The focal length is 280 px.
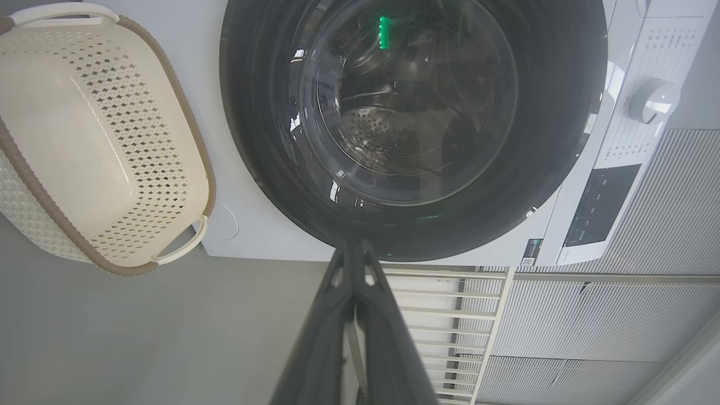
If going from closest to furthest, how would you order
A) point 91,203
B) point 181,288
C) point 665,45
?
point 665,45, point 91,203, point 181,288

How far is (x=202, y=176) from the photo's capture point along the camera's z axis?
0.471 metres

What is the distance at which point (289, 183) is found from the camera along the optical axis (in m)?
0.425

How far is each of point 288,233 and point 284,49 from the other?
12.84 inches

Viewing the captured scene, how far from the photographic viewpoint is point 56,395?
34.4 centimetres

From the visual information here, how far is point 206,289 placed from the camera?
2.101 ft

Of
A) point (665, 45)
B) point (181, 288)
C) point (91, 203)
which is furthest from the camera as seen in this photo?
point (181, 288)

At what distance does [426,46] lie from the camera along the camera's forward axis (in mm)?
361

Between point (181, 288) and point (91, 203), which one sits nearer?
point (91, 203)

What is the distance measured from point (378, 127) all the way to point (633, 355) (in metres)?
1.021

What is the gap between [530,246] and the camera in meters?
0.480

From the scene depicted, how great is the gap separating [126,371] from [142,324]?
7.3 centimetres

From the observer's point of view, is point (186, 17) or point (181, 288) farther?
point (181, 288)

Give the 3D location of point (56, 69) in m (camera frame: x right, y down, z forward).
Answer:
(-0.402, -0.176, 0.350)

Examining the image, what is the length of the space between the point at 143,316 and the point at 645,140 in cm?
82.3

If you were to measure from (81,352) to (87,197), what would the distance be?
0.220 m

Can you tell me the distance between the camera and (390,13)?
347mm

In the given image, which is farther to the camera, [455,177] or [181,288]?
[181,288]

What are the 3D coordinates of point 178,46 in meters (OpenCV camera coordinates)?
(-0.252, -0.216, 0.381)

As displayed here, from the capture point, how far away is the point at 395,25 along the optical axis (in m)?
0.355

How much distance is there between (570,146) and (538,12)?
155mm

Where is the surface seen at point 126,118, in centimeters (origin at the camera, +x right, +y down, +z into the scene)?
(-36.0, -12.9, 42.4)

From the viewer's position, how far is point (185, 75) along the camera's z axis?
0.402m
